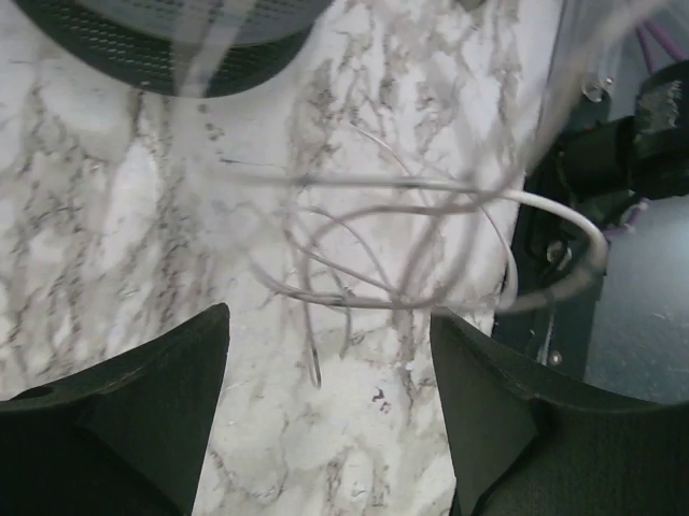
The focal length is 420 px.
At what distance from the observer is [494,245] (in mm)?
368

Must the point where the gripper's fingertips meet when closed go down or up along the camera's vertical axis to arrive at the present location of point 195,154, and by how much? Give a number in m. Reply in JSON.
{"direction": "up", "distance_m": 0.087}

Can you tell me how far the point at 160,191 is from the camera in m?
0.253

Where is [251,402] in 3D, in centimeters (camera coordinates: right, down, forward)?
(-6.2, 9.0, 27.0)

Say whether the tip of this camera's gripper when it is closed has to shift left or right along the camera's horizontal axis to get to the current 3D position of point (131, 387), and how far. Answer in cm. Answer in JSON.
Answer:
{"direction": "left", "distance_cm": 3.5}

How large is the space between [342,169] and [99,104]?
15.6 centimetres

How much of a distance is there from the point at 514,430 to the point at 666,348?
52.5 centimetres

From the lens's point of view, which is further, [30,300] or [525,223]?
[525,223]

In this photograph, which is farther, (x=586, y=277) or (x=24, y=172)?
(x=586, y=277)

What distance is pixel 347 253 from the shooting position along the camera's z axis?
1.002 ft

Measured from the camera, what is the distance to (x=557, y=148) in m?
0.394

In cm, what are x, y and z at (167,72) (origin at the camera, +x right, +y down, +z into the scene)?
(-10.8, -11.4, 24.9)

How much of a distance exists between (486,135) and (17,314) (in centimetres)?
36.0

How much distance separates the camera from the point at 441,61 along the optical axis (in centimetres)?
35.2

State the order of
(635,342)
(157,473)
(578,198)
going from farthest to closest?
1. (635,342)
2. (578,198)
3. (157,473)

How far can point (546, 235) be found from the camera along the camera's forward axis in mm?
388

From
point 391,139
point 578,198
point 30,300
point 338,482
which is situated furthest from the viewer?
point 578,198

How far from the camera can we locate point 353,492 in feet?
0.982

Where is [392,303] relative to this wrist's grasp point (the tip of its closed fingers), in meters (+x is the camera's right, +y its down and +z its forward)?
(0.040, 0.012, 0.171)

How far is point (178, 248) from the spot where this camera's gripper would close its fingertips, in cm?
14.6

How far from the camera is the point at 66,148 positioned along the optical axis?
0.232 metres

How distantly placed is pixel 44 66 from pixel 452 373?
0.265m

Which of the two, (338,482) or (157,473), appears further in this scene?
(338,482)

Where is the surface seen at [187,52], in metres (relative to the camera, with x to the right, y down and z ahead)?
(-0.095, -0.125, 0.248)

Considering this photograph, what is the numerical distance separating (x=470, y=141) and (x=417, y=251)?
0.113 metres

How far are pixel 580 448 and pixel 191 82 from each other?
27.4 cm

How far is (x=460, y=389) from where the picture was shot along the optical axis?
110 mm
